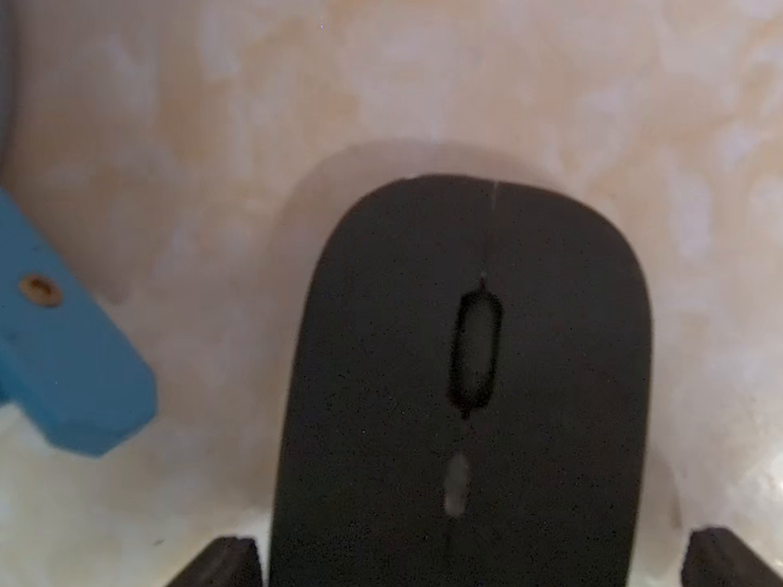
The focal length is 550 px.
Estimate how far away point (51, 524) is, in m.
0.112
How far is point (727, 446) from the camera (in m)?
0.104
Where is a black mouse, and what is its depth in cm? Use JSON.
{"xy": [468, 403], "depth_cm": 8.5}
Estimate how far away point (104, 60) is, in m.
0.103
